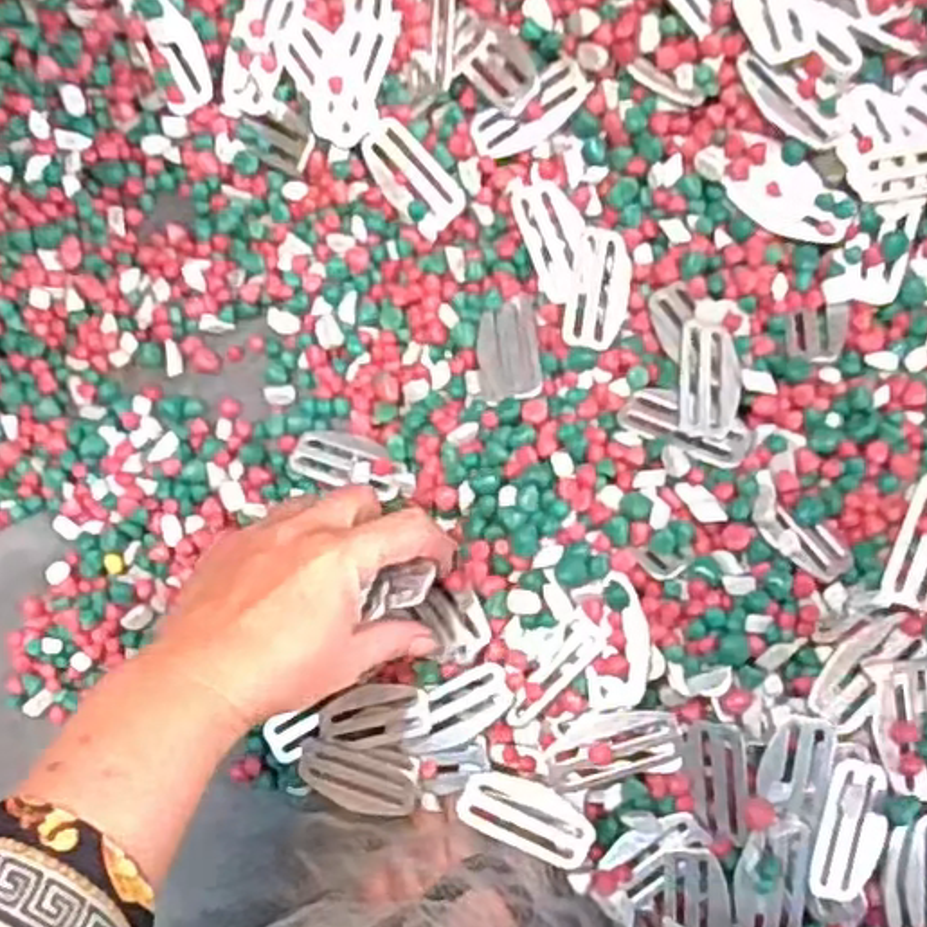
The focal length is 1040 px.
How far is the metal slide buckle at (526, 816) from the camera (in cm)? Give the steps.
Opposite edges: (464, 787), (593, 846)
Actual size ≈ 6.3 cm
Apparent size = √((593 − 464)² + (846 − 787)²) = 142 px
Depth = focal length × actual size / apparent size = 1040 × 6.3 / 142 = 46.1 cm
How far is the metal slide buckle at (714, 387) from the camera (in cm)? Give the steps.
Opposite edges: (709, 324), (708, 442)
Actual size ≈ 5.3 cm
Apparent size = √((709 − 708)² + (442 − 324)²) = 118 px
Depth = focal length × actual size / apparent size = 1040 × 5.3 / 118 = 46.7 cm
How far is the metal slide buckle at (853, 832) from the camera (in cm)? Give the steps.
Opposite edges: (867, 761), (835, 904)
Actual size ≈ 6.2 cm
Apparent size = √((867 − 835)² + (904 − 761)²) = 147 px
Depth = focal length × actual size / apparent size = 1040 × 6.2 / 147 = 43.9 cm
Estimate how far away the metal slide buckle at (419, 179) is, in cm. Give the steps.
Opposite edges: (367, 133), (451, 223)
Actual size ≈ 6.0 cm
Apparent size = √((451 − 367)² + (223 − 133)²) = 123 px
Depth = focal length × actual size / apparent size = 1040 × 6.0 / 123 = 50.7 cm
